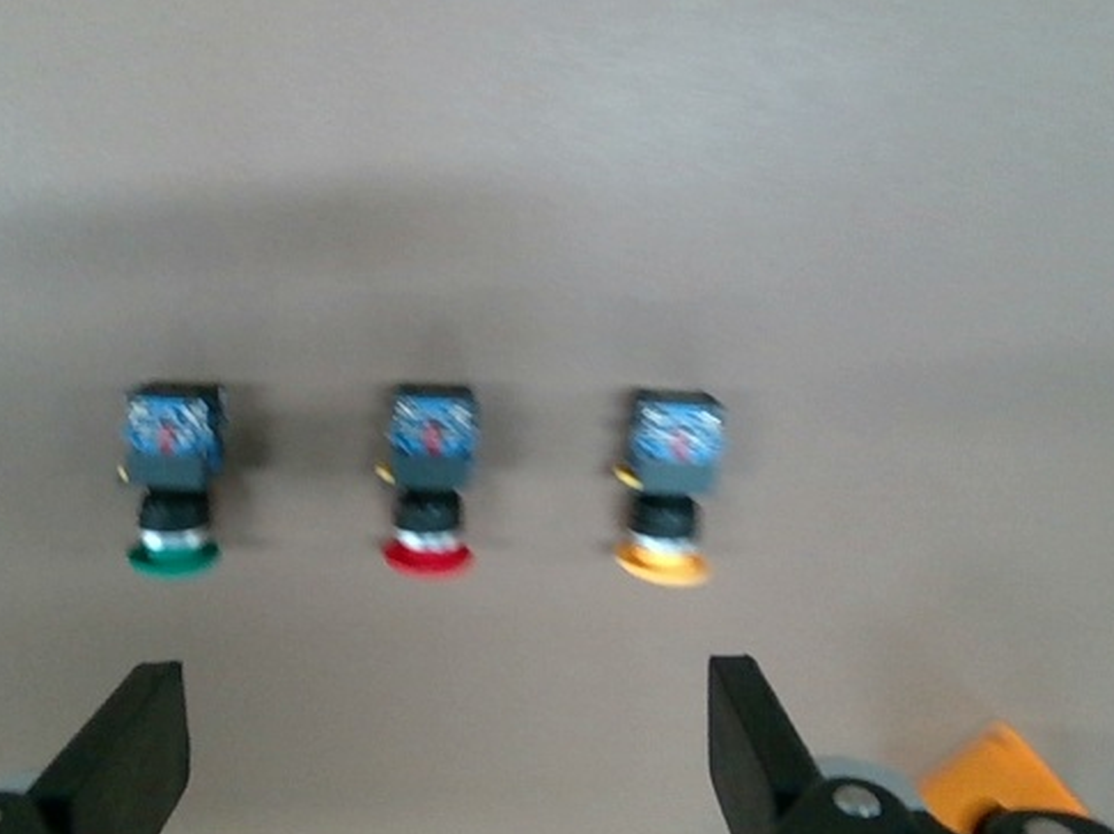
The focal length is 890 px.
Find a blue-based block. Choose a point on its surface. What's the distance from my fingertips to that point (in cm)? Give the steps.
Where the fingertips would meet: at (447, 674), depth ≈ 16.4 cm
Blue-based block: at (437, 417), depth ≈ 35.8 cm
Ahead = object depth - fingertip depth = 35.8 - 16.4 = 19.4 cm
Right of the fingertips ≈ -1.7 cm
Down from the fingertips ≈ -3.3 cm
Total distance = √(ahead² + right² + down²) = √(19.4² + (-1.7)² + (-3.3)²) = 19.8 cm
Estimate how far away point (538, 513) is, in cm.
39.6
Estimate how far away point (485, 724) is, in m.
0.42
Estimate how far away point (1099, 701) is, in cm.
41.7
